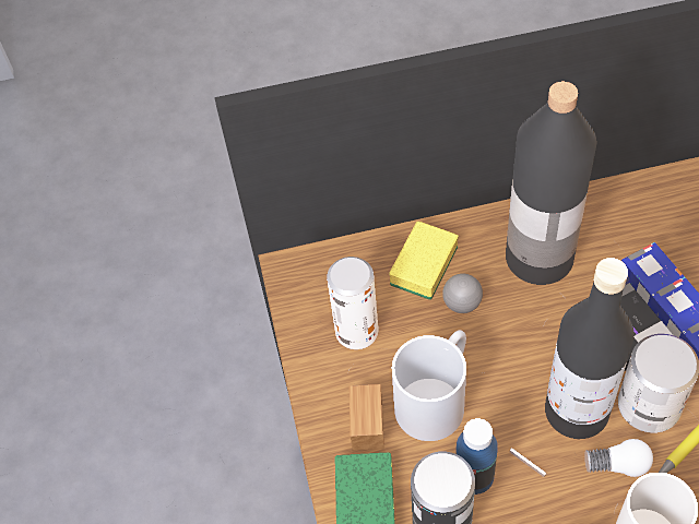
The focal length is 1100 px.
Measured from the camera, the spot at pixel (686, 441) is 123 cm away.
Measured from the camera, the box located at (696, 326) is 128 cm away.
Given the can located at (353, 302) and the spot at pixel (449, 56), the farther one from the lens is the spot at pixel (449, 56).
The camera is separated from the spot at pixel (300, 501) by 223 cm.
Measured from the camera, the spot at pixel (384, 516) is 119 cm away.
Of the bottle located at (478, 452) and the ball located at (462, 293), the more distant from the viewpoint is the ball.
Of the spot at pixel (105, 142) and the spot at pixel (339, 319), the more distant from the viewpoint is the spot at pixel (105, 142).
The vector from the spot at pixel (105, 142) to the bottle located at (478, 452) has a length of 187 cm.
